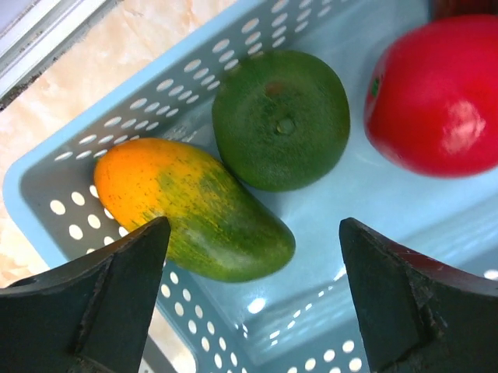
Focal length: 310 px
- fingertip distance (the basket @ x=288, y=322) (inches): 4.6
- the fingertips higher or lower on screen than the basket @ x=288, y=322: higher
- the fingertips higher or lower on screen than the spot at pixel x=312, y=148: lower
